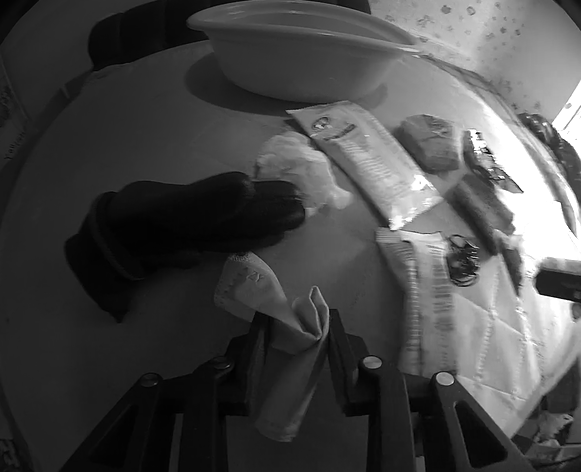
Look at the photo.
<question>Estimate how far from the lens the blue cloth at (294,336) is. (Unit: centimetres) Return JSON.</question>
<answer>{"result_cm": 10.0}</answer>
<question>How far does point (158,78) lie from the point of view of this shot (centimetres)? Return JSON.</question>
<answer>{"result_cm": 24.2}</answer>
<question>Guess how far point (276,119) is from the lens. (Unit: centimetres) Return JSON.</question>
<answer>{"result_cm": 20.6}</answer>
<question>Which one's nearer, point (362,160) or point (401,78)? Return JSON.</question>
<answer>{"result": "point (362,160)"}</answer>
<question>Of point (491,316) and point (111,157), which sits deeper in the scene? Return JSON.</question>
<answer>{"result": "point (111,157)"}</answer>
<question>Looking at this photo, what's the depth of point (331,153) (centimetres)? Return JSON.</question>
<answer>{"result_cm": 17.9}</answer>
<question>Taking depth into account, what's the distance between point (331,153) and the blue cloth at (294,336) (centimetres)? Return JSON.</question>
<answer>{"result_cm": 13.8}</answer>
